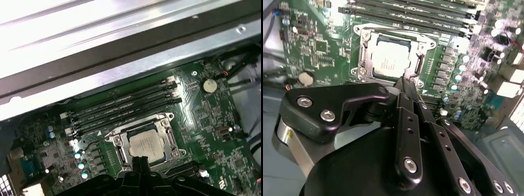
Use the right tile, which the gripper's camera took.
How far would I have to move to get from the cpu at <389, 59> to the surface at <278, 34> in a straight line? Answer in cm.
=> around 15.8 cm
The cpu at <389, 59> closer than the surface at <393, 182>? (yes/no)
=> no
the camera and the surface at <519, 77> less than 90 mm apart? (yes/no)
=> no
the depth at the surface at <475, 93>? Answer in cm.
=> around 23.4 cm
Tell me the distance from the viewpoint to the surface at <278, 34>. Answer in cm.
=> around 21.8 cm
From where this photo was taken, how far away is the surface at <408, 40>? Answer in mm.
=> around 196 mm
